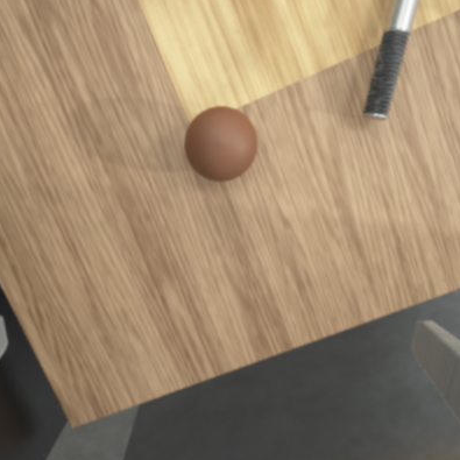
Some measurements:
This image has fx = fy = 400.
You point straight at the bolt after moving 14 centimetres to the right and 9 centimetres up.
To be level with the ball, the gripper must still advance 21 centimetres.
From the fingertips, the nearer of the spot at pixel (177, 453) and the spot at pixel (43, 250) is the spot at pixel (43, 250).
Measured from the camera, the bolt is 30 centimetres away.
